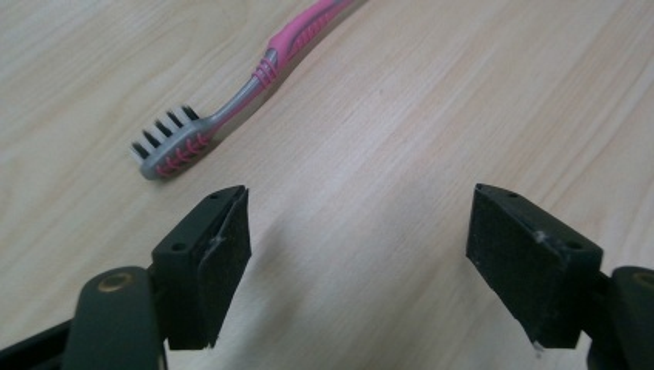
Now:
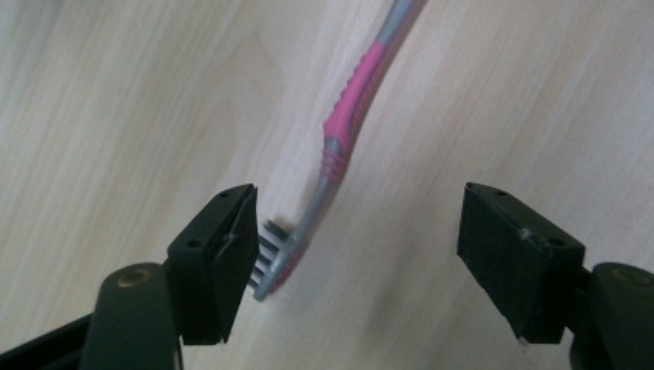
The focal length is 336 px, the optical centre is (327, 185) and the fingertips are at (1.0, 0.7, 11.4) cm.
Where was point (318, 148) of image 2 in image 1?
[259, 58]
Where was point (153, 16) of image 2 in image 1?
out of view
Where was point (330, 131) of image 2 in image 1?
[274, 45]
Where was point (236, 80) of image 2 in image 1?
[209, 7]
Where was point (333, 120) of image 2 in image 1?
[279, 36]
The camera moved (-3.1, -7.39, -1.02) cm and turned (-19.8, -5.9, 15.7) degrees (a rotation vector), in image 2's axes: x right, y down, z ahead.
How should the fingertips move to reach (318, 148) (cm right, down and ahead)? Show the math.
Same point in image 1: (259, 58)
Lens distortion: small
Without the rotation = (259, 58) rotated by (19.8, 5.9, -15.7) degrees = (229, -69)
Disparity in y = -69 - 148 = -217 px
Pixels from centre = -69 - 185 = -254 px
Depth = (focal length * move down - pixels from centre * move ahead) / disparity = (336 * (-7.39) - (-254) * (-1.02)) / (-217) = (-2483.04 - 259.08) / (-217) = -2742.12 / (-217) = 12.6 cm
Right of the camera = (x - centre x) * depth / focal length = (318 - 327) * 12.6 / 336 = -0.3 cm
Down from the camera = (y - centre y) * depth / focal length = (148 - 185) * 12.6 / 336 = -1.4 cm
From the fingertips = (right, down, depth) - fingertips = (-0.3, -1.4, 12.6) - (1.0, 0.7, 11.4) = (-1.3, -2.1, 1.2) cm
Would the fingertips close on that exact spot? no
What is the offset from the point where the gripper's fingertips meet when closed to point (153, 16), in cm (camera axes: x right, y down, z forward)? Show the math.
Same point in image 1: out of view, so can't triangulate
Depth: about 14.4 cm
Right of the camera = (x - centre x) * depth / focal length = (153 - 327) * 14.4 / 336 = -7.5 cm
Down from the camera = (y - centre y) * depth / focal length = (16 - 185) * 14.4 / 336 = -7.2 cm
From the fingertips = (right, down, depth) - fingertips = (-7.5, -7.2, 14.4) - (1.0, 0.7, 11.4) = (-8.5, -7.9, 3.0) cm
Would the fingertips close on that exact spot? no
